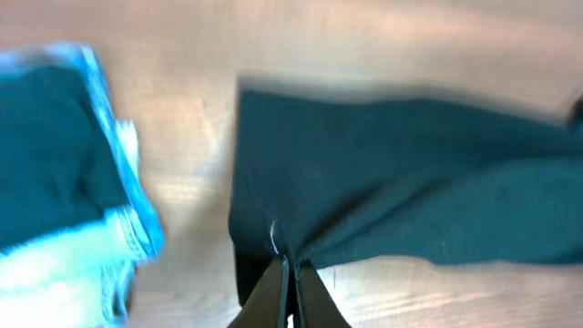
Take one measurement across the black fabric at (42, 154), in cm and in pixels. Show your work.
Real size ≈ 17.5 cm
Opposite edges: (19, 77), (64, 226)
Size in the image = √((64 - 19)² + (226 - 77)²) = 156 px
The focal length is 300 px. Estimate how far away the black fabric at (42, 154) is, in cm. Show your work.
Distance from the camera = focal length × real size / size in the image = 300 × 17.5 / 156 = 33.7 cm
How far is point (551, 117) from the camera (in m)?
0.577
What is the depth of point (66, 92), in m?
0.332
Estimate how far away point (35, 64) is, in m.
0.337
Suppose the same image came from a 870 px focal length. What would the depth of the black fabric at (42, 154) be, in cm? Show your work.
Distance from the camera = focal length × real size / size in the image = 870 × 17.5 / 156 = 97.6 cm
